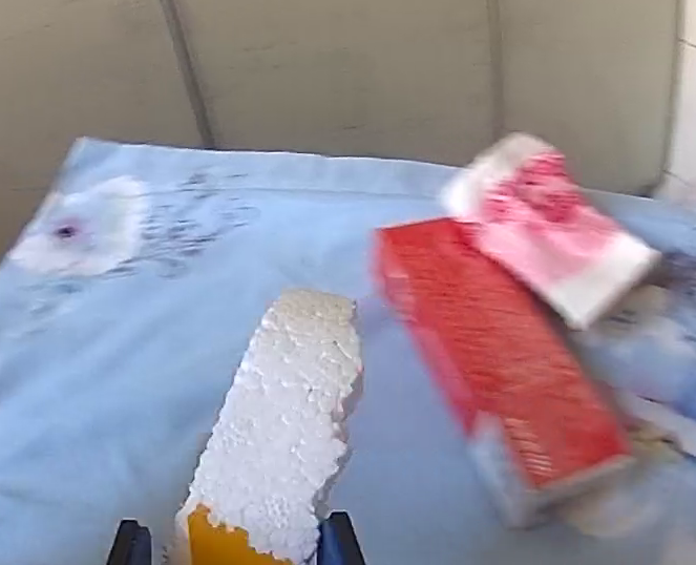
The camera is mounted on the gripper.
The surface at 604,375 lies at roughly 0.242 meters from the camera.
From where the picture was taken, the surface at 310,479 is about 0.119 meters away.
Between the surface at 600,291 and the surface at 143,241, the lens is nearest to the surface at 600,291.
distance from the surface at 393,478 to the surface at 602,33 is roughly 0.861 meters
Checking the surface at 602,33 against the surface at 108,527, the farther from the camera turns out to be the surface at 602,33.
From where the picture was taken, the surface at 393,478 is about 0.217 meters away.
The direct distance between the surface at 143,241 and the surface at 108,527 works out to 0.174 meters.
